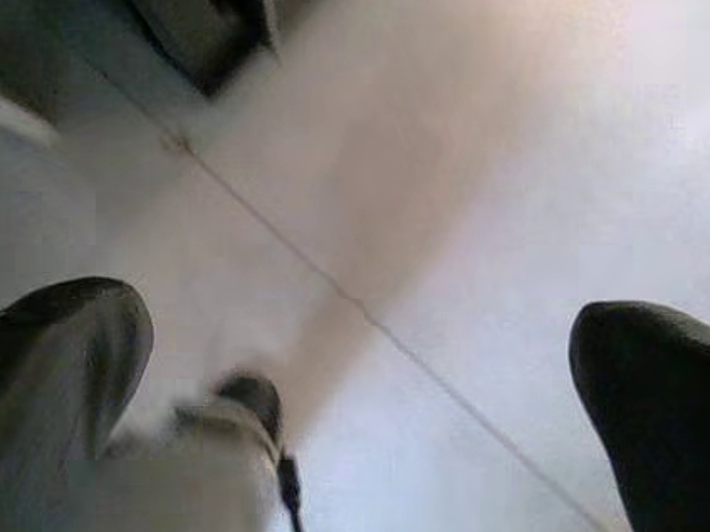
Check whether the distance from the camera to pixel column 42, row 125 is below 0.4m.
no
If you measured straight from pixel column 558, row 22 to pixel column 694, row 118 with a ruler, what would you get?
0.146m
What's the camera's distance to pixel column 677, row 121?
0.617m
